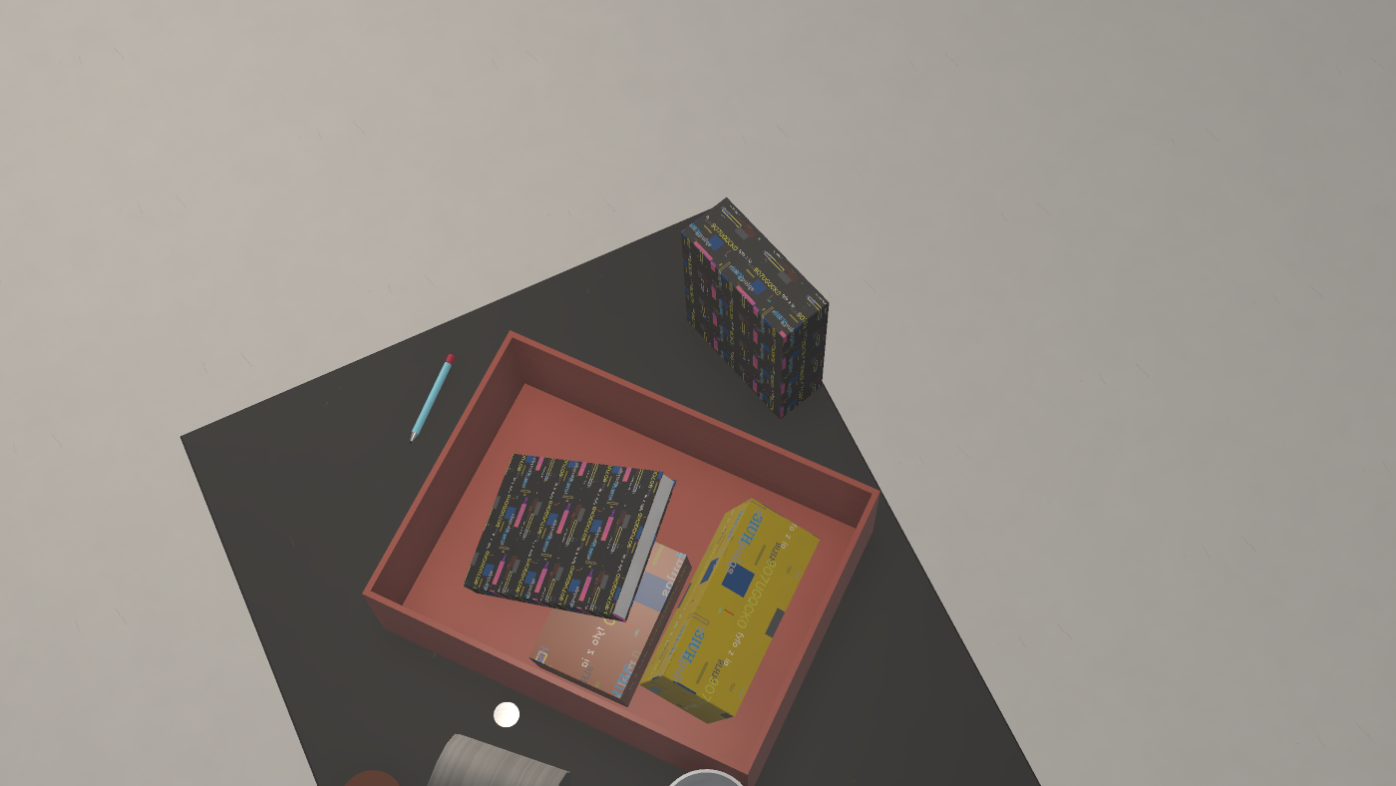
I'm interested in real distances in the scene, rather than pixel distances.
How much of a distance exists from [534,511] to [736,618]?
0.784ft

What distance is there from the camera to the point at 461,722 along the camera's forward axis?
1.901 meters

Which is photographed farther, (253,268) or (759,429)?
(253,268)

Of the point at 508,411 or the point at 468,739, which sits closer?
the point at 468,739

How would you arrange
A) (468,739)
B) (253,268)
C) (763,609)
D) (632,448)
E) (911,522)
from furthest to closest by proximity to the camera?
(253,268), (911,522), (632,448), (763,609), (468,739)

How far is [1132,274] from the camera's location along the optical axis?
310.0cm

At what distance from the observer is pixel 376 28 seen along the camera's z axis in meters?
3.312

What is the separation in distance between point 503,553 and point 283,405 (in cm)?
31.8

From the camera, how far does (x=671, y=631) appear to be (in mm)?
1813

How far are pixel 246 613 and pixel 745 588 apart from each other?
1.344m

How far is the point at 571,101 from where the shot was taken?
10.656ft

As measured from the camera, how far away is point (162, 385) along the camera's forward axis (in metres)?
3.066

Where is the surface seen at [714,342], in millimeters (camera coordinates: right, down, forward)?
(17, -53, 2030)

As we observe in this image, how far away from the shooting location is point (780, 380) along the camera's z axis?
1.923 m

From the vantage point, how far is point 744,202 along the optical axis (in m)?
3.166

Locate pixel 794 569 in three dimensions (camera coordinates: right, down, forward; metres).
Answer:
(0.090, 0.164, 1.814)

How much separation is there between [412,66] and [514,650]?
1.607 m

